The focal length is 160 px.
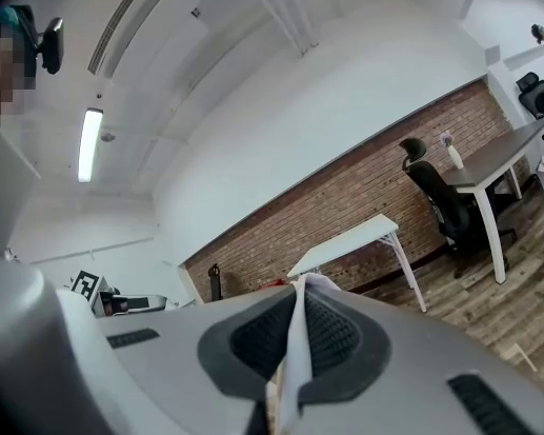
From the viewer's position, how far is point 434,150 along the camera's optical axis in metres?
0.997

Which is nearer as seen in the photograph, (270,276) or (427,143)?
(427,143)

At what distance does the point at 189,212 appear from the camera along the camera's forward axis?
2.576 metres

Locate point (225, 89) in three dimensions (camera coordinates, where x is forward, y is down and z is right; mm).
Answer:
(1878, -1799, -725)

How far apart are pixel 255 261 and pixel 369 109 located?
2284 millimetres

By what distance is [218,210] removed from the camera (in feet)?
7.318

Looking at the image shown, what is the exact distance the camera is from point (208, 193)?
2.289m

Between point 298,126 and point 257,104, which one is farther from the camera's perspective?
point 257,104

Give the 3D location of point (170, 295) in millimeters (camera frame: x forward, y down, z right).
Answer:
(2764, 1498, -1983)

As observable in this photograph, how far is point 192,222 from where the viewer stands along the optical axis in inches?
101.53

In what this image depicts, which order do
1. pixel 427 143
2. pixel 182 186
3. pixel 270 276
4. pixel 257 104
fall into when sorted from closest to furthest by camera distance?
pixel 427 143, pixel 257 104, pixel 270 276, pixel 182 186

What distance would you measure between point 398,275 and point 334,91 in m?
2.086

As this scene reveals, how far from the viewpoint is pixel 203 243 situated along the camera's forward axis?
2.496 m

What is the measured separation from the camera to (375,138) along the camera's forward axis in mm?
1285

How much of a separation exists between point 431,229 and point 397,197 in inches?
19.79

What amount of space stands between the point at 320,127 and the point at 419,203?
4.175 ft

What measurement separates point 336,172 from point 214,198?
1.668 m

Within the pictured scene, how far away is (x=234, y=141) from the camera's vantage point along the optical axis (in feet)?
6.460

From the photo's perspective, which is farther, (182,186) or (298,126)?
(182,186)

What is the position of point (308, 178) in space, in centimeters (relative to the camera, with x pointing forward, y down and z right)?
(169.1, -43.2, 40.2)

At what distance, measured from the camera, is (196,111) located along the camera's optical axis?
203.6cm

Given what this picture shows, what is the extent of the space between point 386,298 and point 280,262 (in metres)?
1.274

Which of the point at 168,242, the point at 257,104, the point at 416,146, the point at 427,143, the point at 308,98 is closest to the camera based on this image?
the point at 416,146
